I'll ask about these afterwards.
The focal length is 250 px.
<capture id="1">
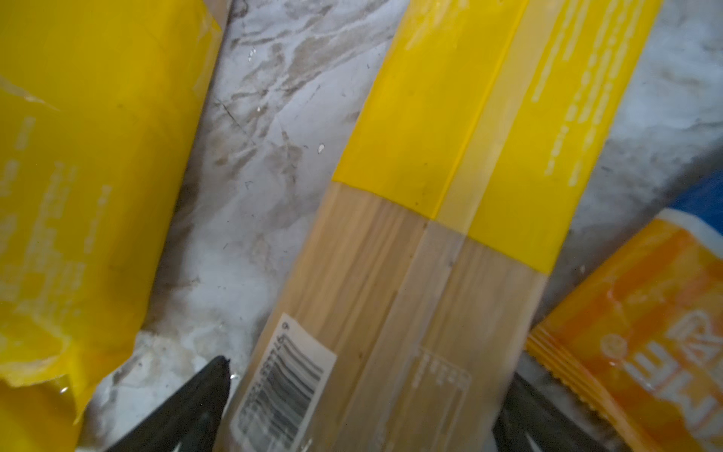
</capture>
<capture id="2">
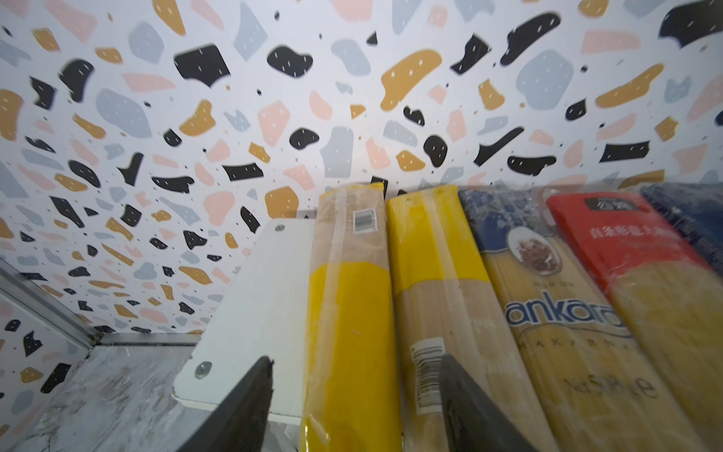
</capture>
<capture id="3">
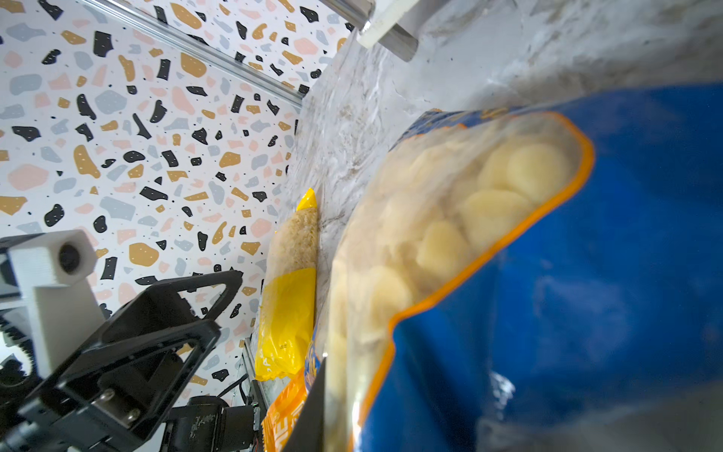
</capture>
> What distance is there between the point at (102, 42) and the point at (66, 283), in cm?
Around 76.5cm.
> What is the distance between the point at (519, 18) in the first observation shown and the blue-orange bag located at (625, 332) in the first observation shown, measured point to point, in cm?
The distance is about 10.4cm.
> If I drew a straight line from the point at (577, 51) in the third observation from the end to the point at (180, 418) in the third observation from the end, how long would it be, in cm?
Roughly 15.2cm in a straight line.
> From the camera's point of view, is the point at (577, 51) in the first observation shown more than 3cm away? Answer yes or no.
yes
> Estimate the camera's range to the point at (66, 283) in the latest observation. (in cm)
About 17.3cm.
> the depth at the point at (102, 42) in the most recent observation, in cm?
The depth is 61.9cm.
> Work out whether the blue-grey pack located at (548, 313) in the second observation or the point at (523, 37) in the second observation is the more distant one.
The point at (523, 37) in the second observation, it's more distant.
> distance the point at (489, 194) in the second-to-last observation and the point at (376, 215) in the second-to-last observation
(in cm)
Estimated: 13.2cm.
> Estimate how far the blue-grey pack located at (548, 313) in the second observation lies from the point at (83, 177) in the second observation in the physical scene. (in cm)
Straight line: 58.0cm.
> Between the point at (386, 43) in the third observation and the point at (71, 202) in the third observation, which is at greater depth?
The point at (71, 202) in the third observation is further.
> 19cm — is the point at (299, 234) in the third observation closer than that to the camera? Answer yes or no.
no
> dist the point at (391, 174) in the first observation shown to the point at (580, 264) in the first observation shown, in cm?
Approximately 8.3cm.
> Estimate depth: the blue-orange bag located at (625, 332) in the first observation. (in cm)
About 8.6cm.
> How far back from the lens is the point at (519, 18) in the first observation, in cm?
8.0cm from the camera.
